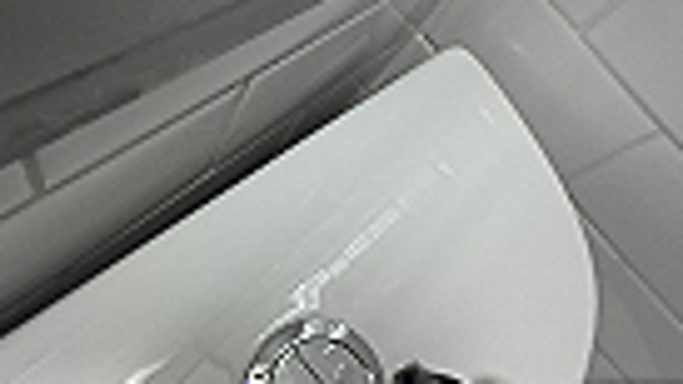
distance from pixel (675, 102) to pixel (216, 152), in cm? Roughly 27.1 cm
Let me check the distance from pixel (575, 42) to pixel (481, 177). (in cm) Roughly 11.4 cm
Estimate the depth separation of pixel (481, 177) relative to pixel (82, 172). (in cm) Roughly 12.4 cm
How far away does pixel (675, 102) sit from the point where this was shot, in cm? Roughly 27.5 cm
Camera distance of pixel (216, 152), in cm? Roughly 23.3 cm
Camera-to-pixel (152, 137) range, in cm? Roughly 15.9 cm
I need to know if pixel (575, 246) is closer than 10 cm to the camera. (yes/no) No
